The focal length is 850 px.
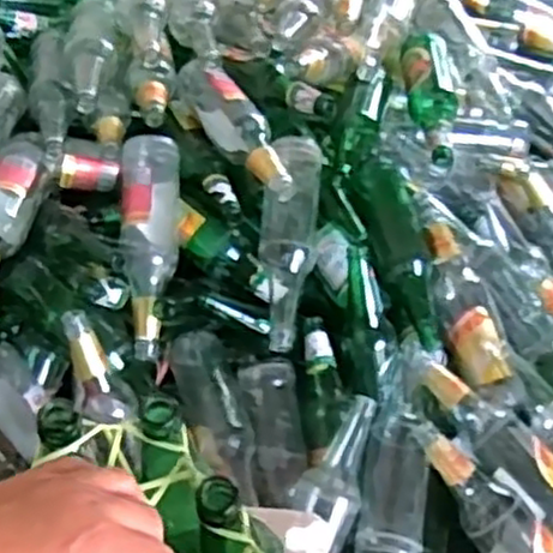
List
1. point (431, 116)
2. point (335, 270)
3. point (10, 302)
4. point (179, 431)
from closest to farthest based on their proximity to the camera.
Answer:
point (179, 431)
point (10, 302)
point (335, 270)
point (431, 116)

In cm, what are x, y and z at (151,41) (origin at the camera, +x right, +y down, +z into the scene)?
(-15.6, -29.5, 104.9)

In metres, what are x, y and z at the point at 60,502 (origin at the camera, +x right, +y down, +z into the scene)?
(-0.102, 0.107, 0.396)

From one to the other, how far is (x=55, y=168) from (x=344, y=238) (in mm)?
369

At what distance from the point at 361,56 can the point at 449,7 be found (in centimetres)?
21.6

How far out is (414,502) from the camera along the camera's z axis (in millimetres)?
925

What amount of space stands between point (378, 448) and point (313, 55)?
0.513 metres

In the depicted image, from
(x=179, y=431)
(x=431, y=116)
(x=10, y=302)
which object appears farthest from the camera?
(x=431, y=116)

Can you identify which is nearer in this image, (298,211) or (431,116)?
(298,211)

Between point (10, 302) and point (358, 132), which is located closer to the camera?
point (10, 302)

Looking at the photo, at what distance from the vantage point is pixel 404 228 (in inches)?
43.11

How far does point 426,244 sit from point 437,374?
0.582 feet

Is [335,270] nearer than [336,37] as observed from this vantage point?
Yes

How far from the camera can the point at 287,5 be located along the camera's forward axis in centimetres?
119.4

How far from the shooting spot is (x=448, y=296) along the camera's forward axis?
1075 mm

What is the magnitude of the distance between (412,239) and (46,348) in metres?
0.477

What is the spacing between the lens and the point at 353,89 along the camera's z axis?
1.185 m

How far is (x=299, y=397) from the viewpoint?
3.296 ft

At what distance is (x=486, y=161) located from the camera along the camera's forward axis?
4.061 feet

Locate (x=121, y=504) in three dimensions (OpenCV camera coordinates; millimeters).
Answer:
(-79, 116, 427)

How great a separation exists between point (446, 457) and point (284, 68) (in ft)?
1.707

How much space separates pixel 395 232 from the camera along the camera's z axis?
109.7 cm

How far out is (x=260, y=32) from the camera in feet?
3.759
